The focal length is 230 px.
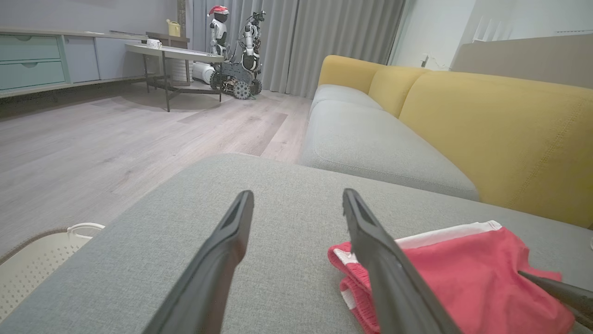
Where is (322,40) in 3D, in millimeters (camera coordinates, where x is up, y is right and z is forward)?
(1983, 371, 3252)

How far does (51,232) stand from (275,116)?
195.5cm

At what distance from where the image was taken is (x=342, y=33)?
3.191 meters

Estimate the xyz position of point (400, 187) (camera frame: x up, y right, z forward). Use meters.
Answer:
(-0.023, 0.231, 0.501)

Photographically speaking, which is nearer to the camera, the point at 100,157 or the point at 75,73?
the point at 100,157

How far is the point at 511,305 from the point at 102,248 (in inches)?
18.04

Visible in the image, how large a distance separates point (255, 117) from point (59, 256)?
177.2cm

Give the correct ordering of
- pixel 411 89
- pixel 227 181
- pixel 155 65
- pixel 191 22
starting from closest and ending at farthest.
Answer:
pixel 227 181 → pixel 411 89 → pixel 155 65 → pixel 191 22

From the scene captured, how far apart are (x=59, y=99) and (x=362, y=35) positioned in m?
3.452

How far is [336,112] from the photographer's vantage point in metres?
1.194

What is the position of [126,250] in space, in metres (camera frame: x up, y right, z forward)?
(-0.086, -0.199, 0.260)

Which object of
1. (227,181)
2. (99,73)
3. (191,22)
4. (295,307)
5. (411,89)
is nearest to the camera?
(295,307)

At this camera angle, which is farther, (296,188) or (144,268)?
(296,188)

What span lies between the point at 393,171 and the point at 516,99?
469 millimetres

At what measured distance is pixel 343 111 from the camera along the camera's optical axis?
1.238m

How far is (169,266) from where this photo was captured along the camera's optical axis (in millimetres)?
244

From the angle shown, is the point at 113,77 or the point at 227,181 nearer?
the point at 227,181

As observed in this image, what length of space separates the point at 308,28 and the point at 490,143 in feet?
10.584

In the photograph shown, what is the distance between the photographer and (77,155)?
105.4cm

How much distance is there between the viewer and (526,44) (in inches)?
39.52

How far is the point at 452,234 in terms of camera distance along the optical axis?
308mm

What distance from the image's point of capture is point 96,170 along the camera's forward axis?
38.71 inches

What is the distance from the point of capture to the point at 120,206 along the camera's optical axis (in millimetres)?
824
